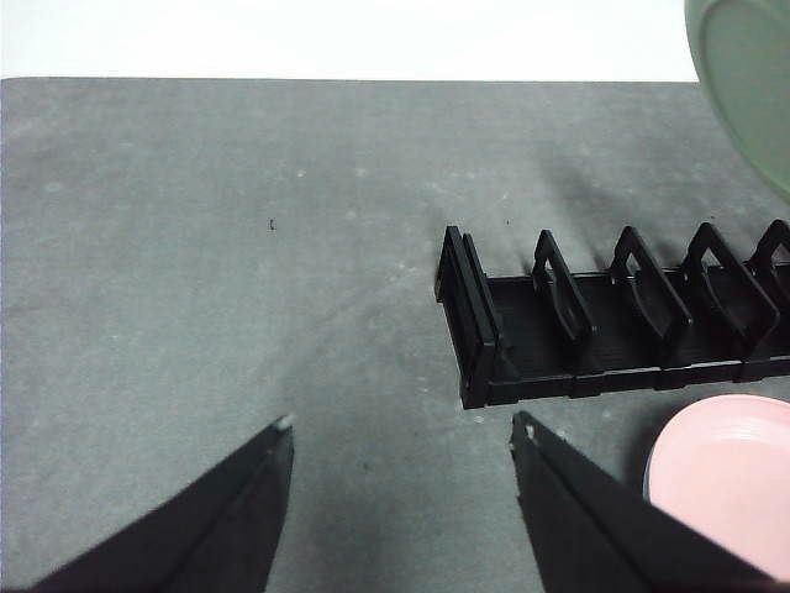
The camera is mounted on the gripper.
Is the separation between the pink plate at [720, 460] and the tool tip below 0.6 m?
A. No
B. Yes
B

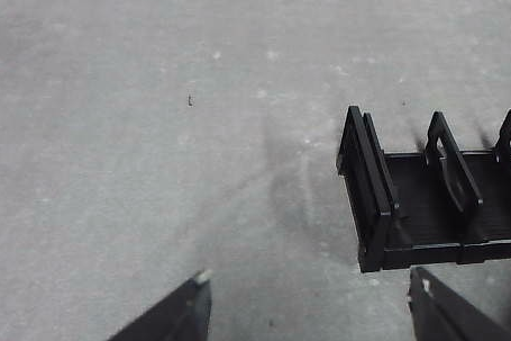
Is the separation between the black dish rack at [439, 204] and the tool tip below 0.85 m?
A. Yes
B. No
A

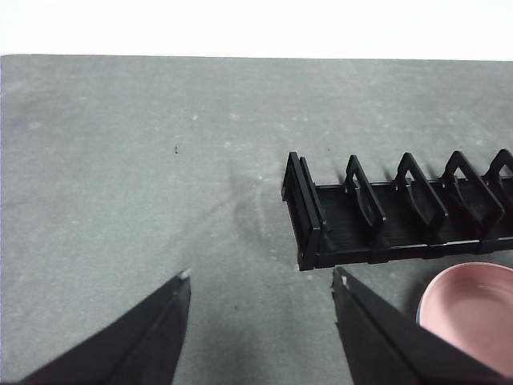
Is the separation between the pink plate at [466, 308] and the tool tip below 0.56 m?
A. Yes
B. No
A

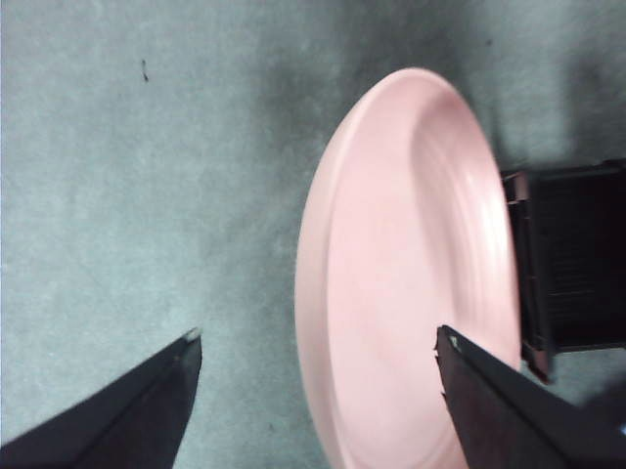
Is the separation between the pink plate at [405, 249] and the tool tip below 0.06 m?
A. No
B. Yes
A

